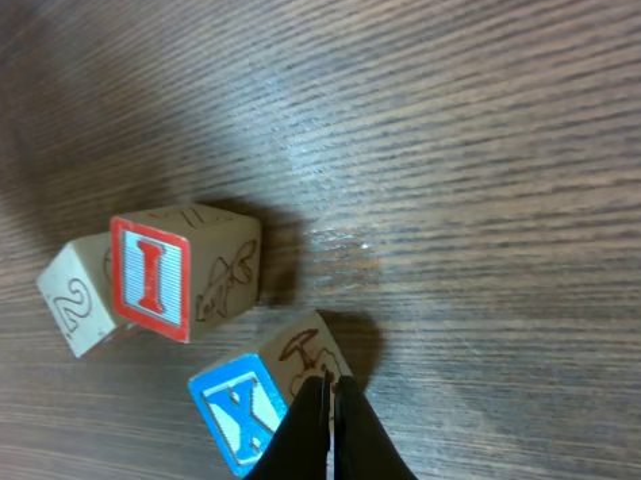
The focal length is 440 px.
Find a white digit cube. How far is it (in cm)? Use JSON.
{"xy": [75, 277], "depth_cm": 13.3}
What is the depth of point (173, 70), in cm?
14.1
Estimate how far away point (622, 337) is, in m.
0.10
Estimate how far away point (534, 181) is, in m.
0.10
